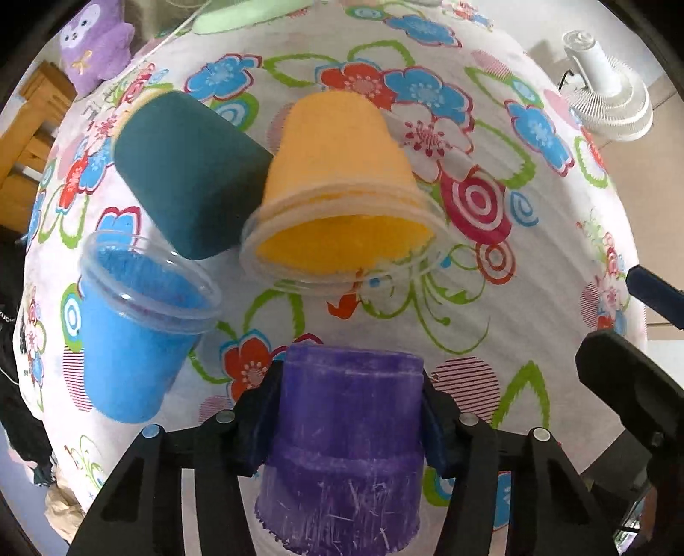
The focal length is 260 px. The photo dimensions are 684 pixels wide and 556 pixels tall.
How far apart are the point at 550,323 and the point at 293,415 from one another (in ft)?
0.554

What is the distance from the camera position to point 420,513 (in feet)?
0.411

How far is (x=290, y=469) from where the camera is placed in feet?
0.228

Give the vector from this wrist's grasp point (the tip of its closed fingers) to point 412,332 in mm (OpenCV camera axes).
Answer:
(37, -16, 5)

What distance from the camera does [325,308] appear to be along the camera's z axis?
5.33 inches

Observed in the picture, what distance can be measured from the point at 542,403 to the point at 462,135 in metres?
0.196

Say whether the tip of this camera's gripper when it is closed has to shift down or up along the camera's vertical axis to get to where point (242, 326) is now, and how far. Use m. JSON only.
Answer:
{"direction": "up", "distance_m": 0.019}

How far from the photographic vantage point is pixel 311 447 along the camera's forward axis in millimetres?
72

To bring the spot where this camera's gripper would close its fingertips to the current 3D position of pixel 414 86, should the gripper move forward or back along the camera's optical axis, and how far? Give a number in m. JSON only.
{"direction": "forward", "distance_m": 0.019}

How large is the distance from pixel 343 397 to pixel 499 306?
11.5 centimetres

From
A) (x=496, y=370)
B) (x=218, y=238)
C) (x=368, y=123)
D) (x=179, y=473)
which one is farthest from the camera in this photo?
(x=496, y=370)

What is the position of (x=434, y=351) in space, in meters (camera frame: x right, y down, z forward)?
(0.049, 0.029, 0.135)

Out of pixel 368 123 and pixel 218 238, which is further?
pixel 218 238

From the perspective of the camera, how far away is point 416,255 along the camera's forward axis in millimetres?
139

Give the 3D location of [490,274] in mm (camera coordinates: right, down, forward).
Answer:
(87, -14, 139)

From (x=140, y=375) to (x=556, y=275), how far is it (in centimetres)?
24.8

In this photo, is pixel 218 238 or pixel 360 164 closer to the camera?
pixel 360 164

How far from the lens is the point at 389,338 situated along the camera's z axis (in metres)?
0.135

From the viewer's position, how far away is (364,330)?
135 mm

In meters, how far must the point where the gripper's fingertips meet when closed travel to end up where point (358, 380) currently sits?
0.053

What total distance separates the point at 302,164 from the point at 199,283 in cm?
9.7

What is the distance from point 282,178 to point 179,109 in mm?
94

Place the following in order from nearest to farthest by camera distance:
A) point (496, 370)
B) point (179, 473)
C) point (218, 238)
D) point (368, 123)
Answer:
point (179, 473) < point (368, 123) < point (218, 238) < point (496, 370)

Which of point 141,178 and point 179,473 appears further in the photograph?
point 141,178

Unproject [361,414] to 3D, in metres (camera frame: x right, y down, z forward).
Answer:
(0.005, 0.036, 0.075)

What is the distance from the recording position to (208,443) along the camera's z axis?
0.063 meters

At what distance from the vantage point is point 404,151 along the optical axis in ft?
0.471
